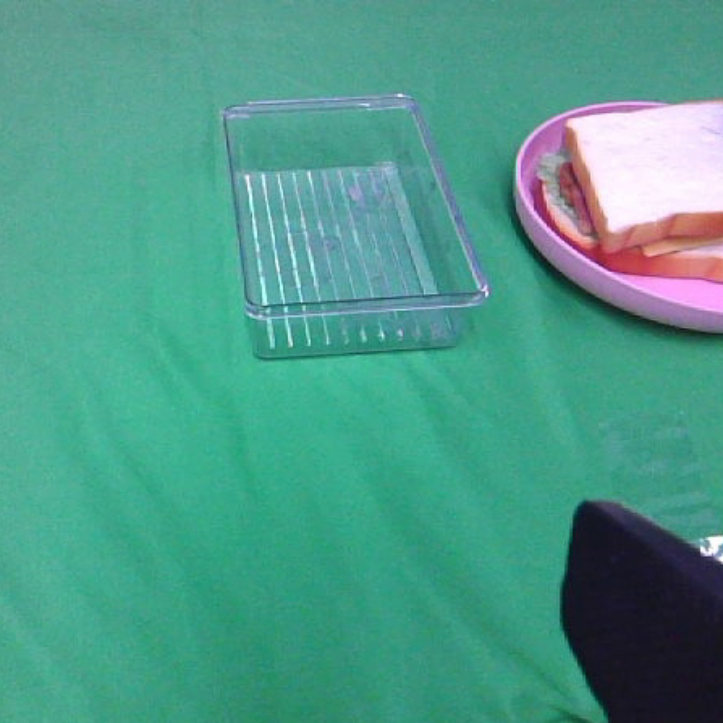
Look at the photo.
Project the fingertip-to-round pink plate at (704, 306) vector onto the approach axis: how long is it?
Options: 327 millimeters | 874 millimeters | 535 millimeters | 200 millimeters
327 millimeters
Say whether the arm needs to shift left or right to align with the round pink plate.
Options: right | left
right
